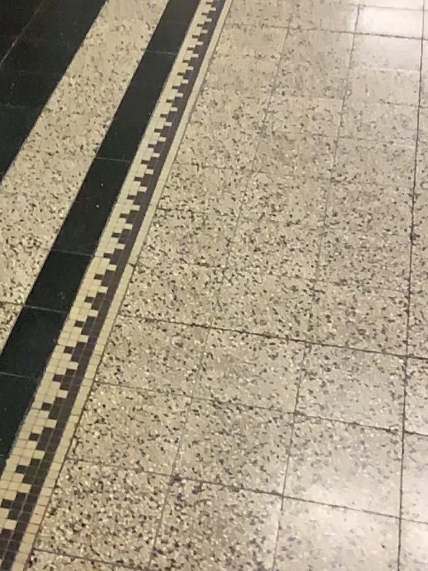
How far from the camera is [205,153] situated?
271 cm

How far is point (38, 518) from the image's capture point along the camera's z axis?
182 centimetres

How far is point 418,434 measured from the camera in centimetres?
201

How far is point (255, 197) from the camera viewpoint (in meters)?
2.57

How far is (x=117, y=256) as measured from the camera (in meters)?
2.38

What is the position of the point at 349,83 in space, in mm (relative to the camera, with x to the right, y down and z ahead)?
(384, -573, 3001)

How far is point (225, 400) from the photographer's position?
6.73 feet

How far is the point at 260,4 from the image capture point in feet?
11.1

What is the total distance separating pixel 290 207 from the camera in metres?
2.54

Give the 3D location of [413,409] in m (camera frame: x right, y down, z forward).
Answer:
(0.38, 0.24, 2.05)

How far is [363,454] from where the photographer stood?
1.97 metres
